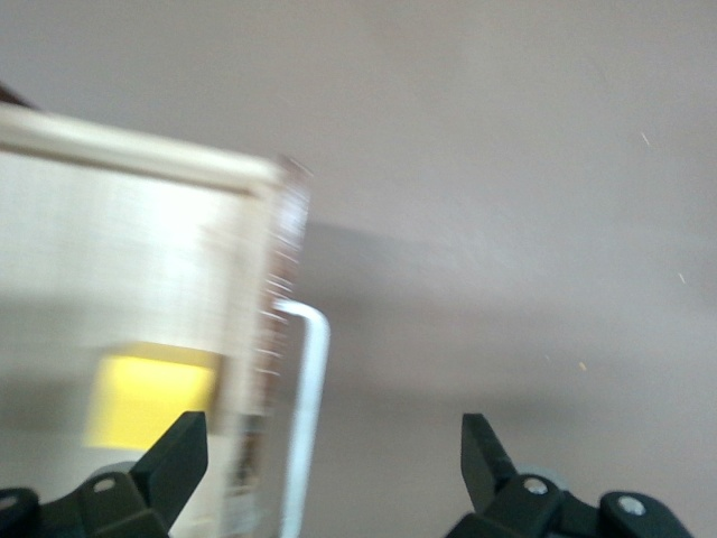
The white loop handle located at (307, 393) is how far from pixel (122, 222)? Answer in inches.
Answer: 9.1 in
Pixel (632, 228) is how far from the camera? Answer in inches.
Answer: 19.5 in
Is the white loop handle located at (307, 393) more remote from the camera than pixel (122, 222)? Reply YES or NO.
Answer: YES
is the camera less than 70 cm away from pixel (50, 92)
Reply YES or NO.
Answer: YES
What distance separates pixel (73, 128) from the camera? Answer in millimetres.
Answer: 238 mm
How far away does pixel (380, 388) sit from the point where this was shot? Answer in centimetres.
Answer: 43.3 cm
